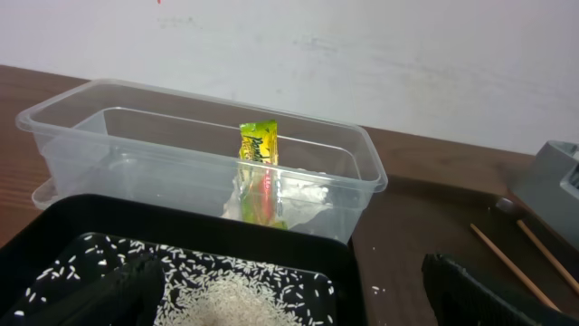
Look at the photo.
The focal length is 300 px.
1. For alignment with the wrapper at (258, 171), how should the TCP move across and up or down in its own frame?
left 28 millimetres; down 43 millimetres
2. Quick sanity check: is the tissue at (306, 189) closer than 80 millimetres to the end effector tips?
no
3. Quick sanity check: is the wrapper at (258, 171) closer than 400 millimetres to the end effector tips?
yes
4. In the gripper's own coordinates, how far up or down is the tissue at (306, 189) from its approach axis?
down 60 millimetres
